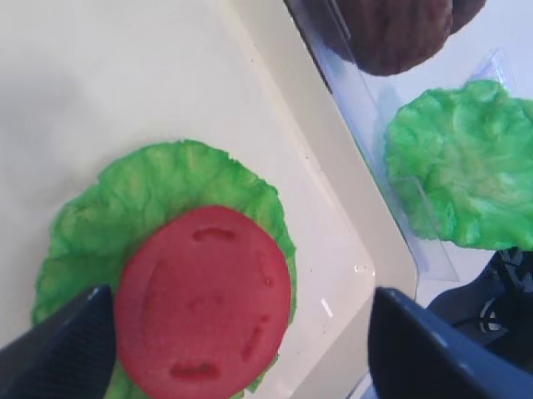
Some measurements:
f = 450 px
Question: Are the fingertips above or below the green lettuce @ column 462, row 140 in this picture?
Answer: below

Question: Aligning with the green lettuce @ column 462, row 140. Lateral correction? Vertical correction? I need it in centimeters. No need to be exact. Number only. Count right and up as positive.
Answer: (13, 1)

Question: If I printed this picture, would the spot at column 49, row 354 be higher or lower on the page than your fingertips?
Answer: lower

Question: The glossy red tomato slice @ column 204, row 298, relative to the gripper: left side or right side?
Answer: left

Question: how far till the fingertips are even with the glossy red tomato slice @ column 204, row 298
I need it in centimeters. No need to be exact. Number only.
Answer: 5

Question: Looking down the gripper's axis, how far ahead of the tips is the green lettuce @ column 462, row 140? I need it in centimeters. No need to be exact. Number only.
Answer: 15

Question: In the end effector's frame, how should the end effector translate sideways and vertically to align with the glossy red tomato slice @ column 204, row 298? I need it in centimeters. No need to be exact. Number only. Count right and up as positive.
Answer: (-1, -3)

